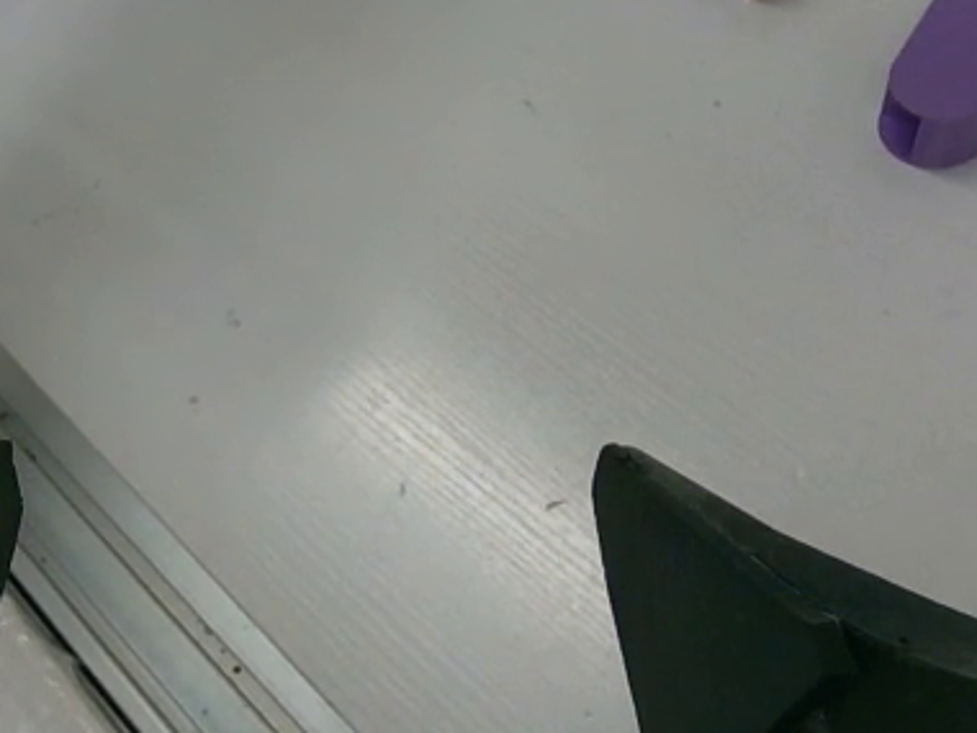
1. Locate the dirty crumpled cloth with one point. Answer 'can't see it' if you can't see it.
can't see it
